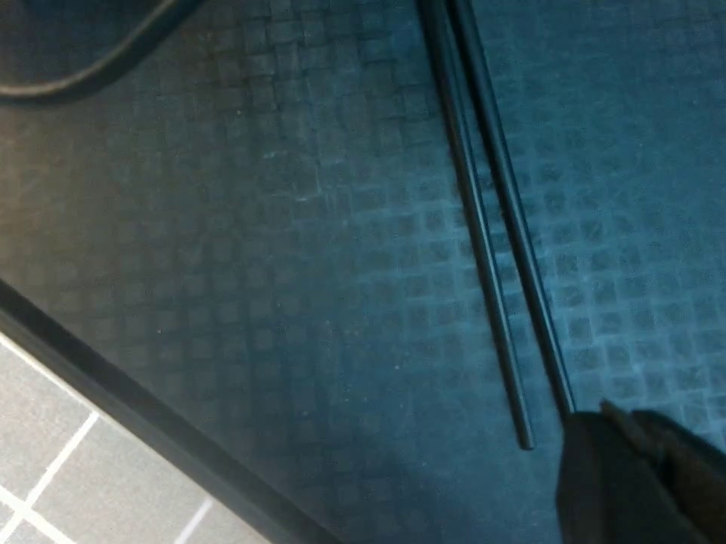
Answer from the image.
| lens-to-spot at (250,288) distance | 232 mm |
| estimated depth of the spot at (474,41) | 246 mm |
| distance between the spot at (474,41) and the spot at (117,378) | 170 mm |
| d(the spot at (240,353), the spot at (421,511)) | 78 mm |
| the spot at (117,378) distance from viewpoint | 226 mm |
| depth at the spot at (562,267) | 233 mm |
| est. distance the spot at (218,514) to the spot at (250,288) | 74 mm |
